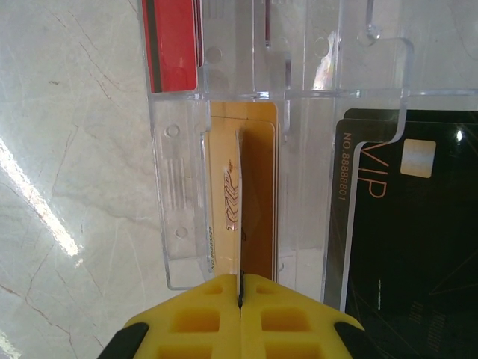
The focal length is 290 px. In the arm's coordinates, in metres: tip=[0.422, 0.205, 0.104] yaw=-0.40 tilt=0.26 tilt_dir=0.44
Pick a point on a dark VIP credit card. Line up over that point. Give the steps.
Dark VIP credit card: pixel (418, 239)
Going straight down, the gripper lands at: (231, 260)
Offset right in the image ≈ 0.053 m
Offset up in the image ≈ 0.017 m
Image right, in the arm's axes = (cos(yaw), sin(yaw)) = (cos(-0.40), sin(-0.40)) = (0.921, -0.389)
Image up, in the arm's axes = (-sin(yaw), cos(yaw)) = (0.389, 0.921)
Move = offset right × image right + offset up × image up = 0.053 × (0.921, -0.389) + 0.017 × (0.389, 0.921) = (0.055, -0.005) m
Goal = tip + move = (0.422, 0.205) + (0.055, -0.005) = (0.477, 0.200) m
Distance to move = √(0.055² + (-0.005)²) = 0.055 m
Lined up to begin with (within 0.02 m)? 0.055 ≥ 0.02, so no
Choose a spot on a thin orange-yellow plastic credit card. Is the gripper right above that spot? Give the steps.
Thin orange-yellow plastic credit card: pixel (258, 203)
Going straight down, the gripper lands at: (231, 260)
Offset right in the image ≈ 0.010 m
Offset up in the image ≈ 0.023 m
Image right, in the arm's axes = (cos(yaw), sin(yaw)) = (cos(-0.40), sin(-0.40)) = (0.921, -0.389)
Image up, in the arm's axes = (-sin(yaw), cos(yaw)) = (0.389, 0.921)
Move = offset right × image right + offset up × image up = 0.010 × (0.921, -0.389) + 0.023 × (0.389, 0.921) = (0.018, 0.017) m
Goal = tip + move = (0.422, 0.205) + (0.018, 0.017) = (0.440, 0.222) m
Distance to move = √(0.018² + 0.017²) = 0.025 m
Lined up (within 0.02 m)? 0.025 ≥ 0.02, so no
